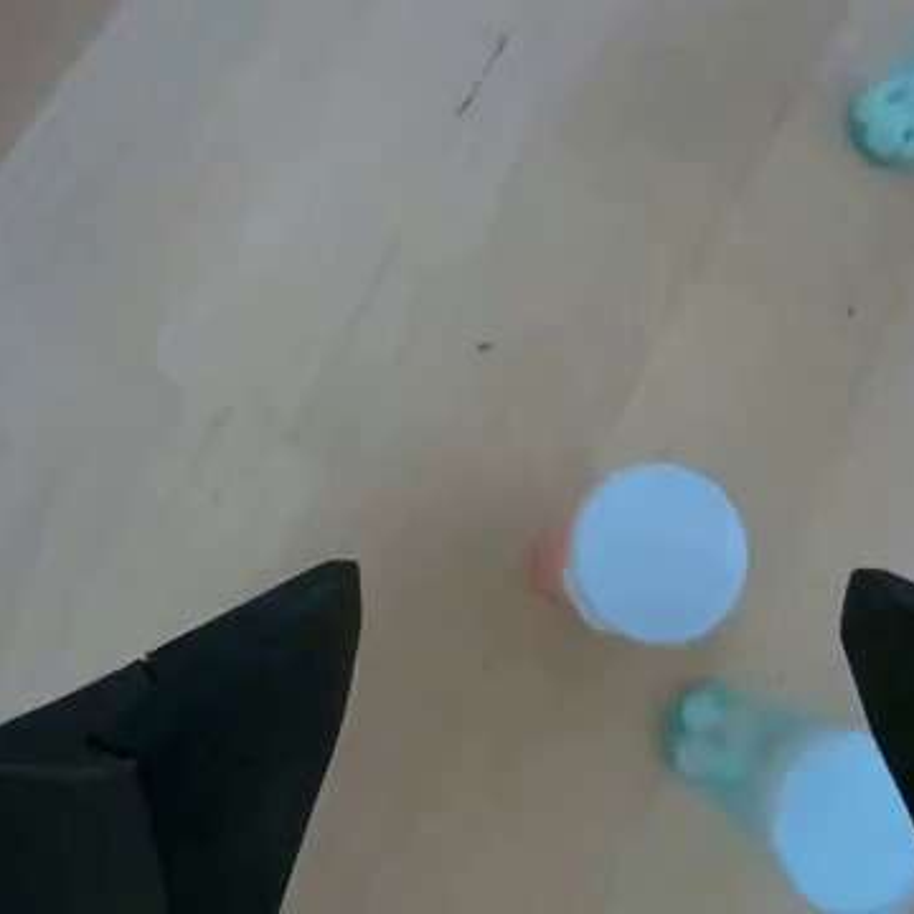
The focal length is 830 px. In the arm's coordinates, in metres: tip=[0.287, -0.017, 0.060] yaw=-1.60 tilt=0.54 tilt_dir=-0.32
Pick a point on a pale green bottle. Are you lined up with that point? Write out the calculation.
Pale green bottle: at (828, 813)
Where the gripper would land: (589, 608)
Gap right in the image ≈ 0.036 m
Gap up in the image ≈ -0.030 m
Image right, in the arm's axes = (cos(yaw), sin(yaw)) = (cos(-1.60), sin(-1.60)) = (-0.029, -1.000)
Image up, in the arm's axes = (-sin(yaw), cos(yaw)) = (1.000, -0.029)
Move = gap right × image right + gap up × image up = 0.036 × (-0.029, -1.000) + (-0.030) × (1.000, -0.029) = (-0.031, -0.035) m
Goal = tip + move = (0.287, -0.017) + (-0.031, -0.035) = (0.256, -0.052) m
Length of the move = √((-0.031)² + (-0.035)²) = 0.047 m
Lined up (within 0.02 m)? 0.047 ≥ 0.02, so no
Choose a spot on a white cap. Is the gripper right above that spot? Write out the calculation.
White cap: at (656, 552)
Where the gripper would land: (589, 608)
Gap right in the image ≈ 0.010 m
Gap up in the image ≈ 0.008 m
Image right, in the arm's axes = (cos(yaw), sin(yaw)) = (cos(-1.60), sin(-1.60)) = (-0.029, -1.000)
Image up, in the arm's axes = (-sin(yaw), cos(yaw)) = (1.000, -0.029)
Move = gap right × image right + gap up × image up = 0.010 × (-0.029, -1.000) + 0.008 × (1.000, -0.029) = (0.008, -0.010) m
Goal = tip + move = (0.287, -0.017) + (0.008, -0.010) = (0.295, -0.027) m
Length of the move = √(0.008² + (-0.010)²) = 0.013 m
Lined up (within 0.02 m)? 0.013 < 0.02, so yes
